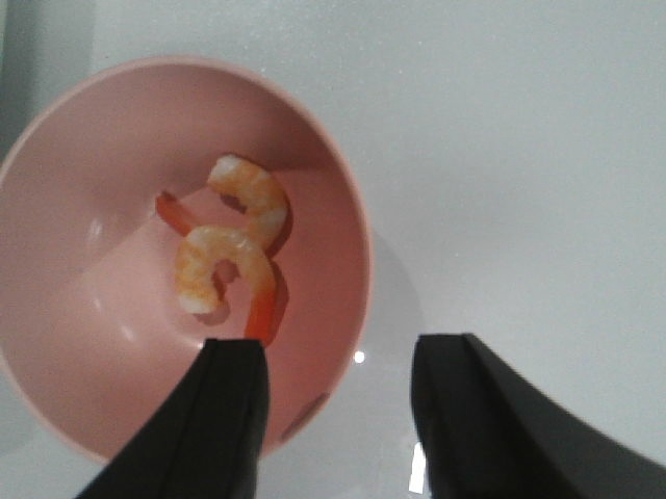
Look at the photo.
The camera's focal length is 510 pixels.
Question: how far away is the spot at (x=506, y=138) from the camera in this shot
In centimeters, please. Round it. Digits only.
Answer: 21

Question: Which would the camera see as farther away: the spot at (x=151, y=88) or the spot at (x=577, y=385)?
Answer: spot at (x=577, y=385)

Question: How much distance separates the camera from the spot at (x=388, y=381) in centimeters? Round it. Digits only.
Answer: 22

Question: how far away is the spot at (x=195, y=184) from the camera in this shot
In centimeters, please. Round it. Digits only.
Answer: 21

